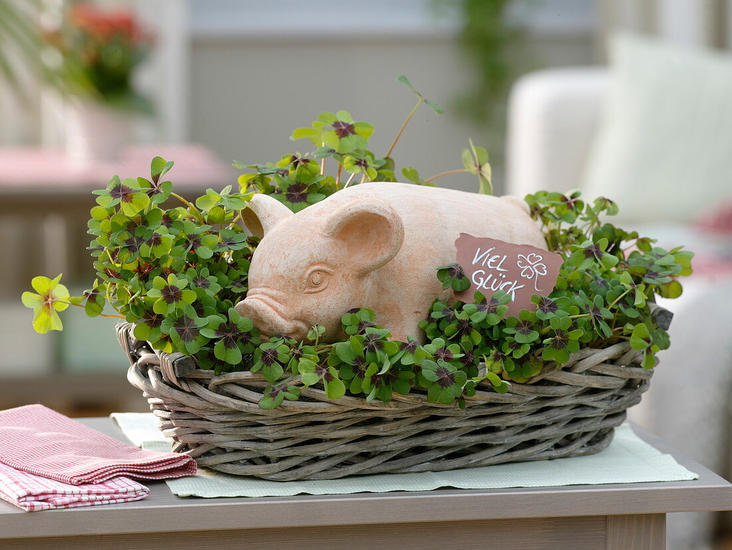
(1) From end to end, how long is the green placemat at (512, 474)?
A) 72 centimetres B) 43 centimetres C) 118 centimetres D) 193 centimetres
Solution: B) 43 centimetres
